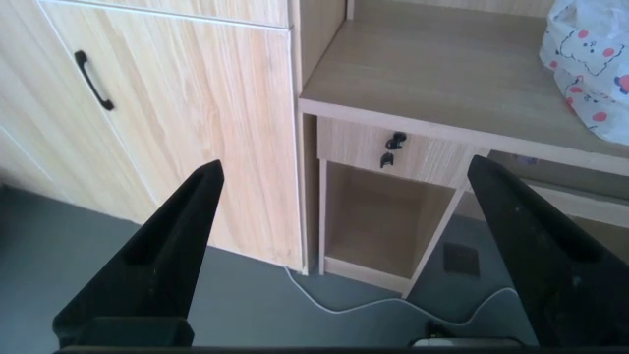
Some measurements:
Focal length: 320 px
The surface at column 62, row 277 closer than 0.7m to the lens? Nope.
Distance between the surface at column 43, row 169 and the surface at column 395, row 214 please 1.174m.
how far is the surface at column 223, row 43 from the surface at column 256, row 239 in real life 0.598m.
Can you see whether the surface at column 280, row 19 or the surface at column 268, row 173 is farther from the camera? The surface at column 268, row 173.
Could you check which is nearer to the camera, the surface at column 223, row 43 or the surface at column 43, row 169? The surface at column 223, row 43.
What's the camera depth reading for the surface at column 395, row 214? 1.093m.
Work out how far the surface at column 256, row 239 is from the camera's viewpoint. 0.961m.
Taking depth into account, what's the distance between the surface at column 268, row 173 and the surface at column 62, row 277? 0.935m.
